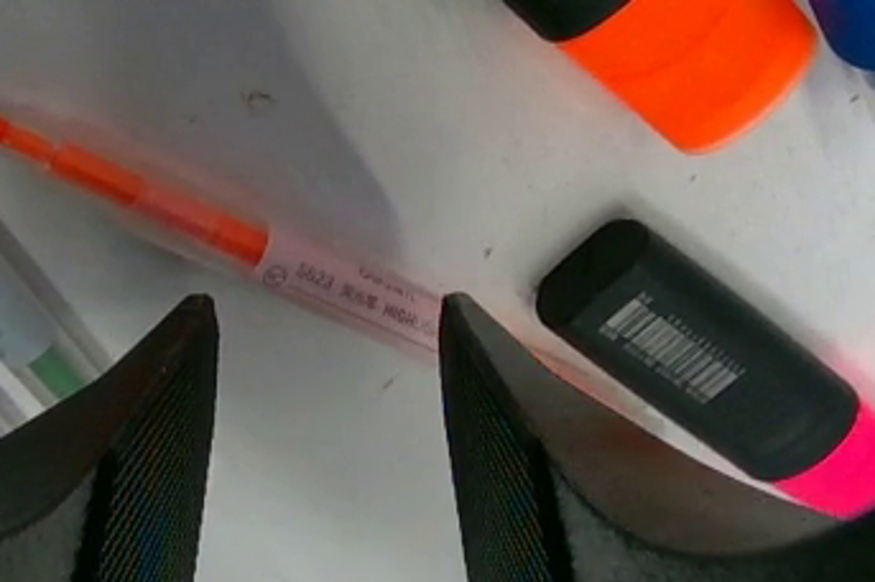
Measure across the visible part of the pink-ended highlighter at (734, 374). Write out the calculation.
Physical size ≈ 2.6 cm
Edge pixels: (690, 433), (771, 325)
Size in pixels = √((771 − 690)² + (433 − 325)²) = 135 px
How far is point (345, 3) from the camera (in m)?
0.14
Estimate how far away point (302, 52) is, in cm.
13.8
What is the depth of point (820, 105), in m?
0.17
